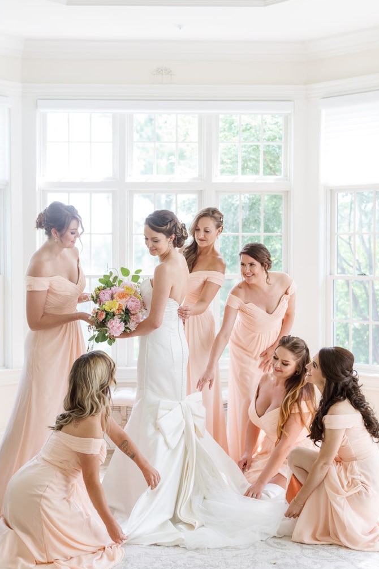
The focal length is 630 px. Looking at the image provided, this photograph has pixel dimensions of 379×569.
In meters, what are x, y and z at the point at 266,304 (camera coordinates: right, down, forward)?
(0.53, 0.14, 4.32)

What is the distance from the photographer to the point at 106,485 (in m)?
3.67

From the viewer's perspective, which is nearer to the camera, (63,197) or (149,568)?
(149,568)

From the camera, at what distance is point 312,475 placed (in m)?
3.24

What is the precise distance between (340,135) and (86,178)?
2.26 metres

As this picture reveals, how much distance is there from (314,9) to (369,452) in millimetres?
3211

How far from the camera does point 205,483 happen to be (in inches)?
142

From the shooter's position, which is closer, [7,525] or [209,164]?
[7,525]

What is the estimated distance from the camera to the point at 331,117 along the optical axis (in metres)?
5.42

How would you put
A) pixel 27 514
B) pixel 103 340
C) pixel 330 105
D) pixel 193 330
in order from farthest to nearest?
pixel 330 105 > pixel 193 330 > pixel 103 340 > pixel 27 514

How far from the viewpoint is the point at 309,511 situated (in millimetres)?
3303

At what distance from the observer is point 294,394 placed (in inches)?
149

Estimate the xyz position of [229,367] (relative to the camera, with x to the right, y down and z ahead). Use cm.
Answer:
(29, 59, 446)

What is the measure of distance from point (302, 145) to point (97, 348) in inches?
102

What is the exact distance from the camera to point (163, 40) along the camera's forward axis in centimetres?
532

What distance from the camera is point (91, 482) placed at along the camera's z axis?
2921mm

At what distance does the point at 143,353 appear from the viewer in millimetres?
3663

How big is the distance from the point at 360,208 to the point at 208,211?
1.72 meters

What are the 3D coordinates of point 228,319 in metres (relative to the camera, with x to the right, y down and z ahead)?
(0.27, 0.24, 4.30)

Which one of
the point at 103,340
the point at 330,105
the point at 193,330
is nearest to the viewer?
the point at 103,340

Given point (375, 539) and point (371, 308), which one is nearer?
point (375, 539)

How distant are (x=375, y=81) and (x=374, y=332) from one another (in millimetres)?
2082

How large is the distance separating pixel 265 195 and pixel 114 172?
4.52 ft
